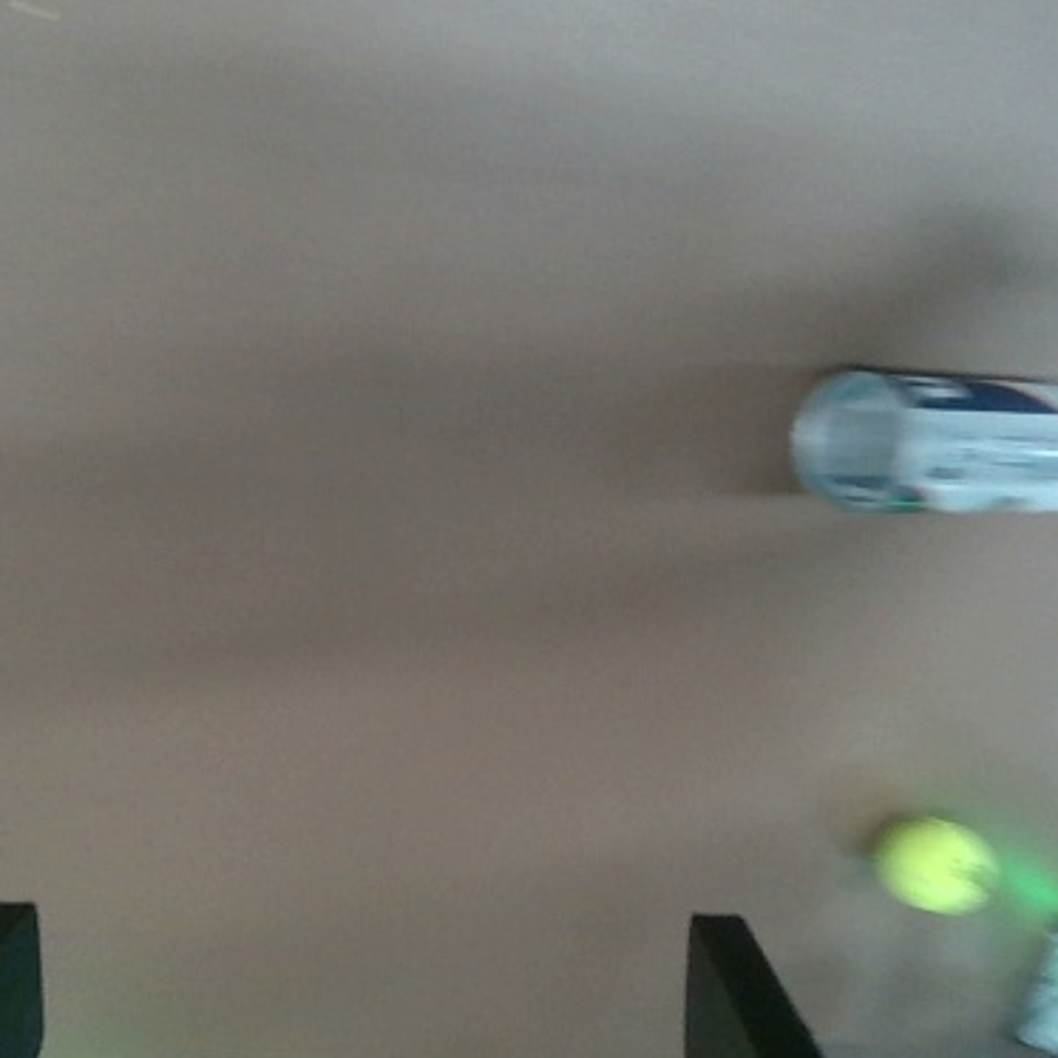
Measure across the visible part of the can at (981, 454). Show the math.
Actual size ≈ 7.2 cm
Edges: (978, 512), (987, 379)
Apparent size = √((987 - 978)² + (512 - 379)²) = 133 px
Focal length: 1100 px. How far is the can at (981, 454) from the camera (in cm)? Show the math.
Depth = focal length · actual size / apparent size = 1100 · 7.2 / 133 = 59.5 cm
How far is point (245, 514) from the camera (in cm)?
50.0
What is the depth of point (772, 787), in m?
0.753
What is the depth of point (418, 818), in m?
0.631
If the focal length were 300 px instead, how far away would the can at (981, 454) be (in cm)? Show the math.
Depth = focal length · actual size / apparent size = 300 · 7.2 / 133 = 16.2 cm
